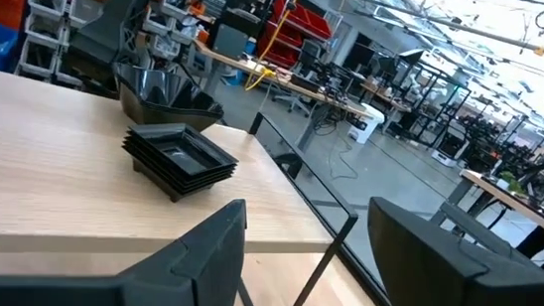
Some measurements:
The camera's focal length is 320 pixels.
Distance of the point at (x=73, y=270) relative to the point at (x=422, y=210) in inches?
130.6 inches.
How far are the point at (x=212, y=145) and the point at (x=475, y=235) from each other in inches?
98.0 inches.
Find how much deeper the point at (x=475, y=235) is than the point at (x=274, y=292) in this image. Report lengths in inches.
70.8 inches.
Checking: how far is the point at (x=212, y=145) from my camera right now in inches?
10.6 inches.
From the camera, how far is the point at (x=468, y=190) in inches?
91.3 inches.
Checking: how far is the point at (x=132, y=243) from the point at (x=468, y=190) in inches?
103.4 inches.
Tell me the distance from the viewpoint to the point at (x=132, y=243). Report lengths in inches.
7.2 inches.
